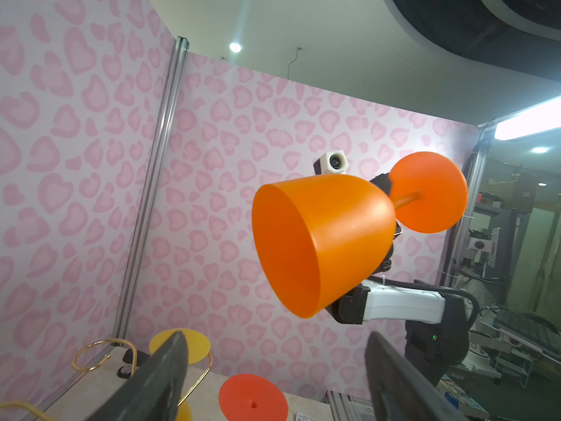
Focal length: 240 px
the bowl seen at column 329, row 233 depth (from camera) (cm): 12.6
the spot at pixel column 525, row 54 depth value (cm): 203.8
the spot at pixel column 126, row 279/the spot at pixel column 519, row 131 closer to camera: spot at pixel column 519, row 131
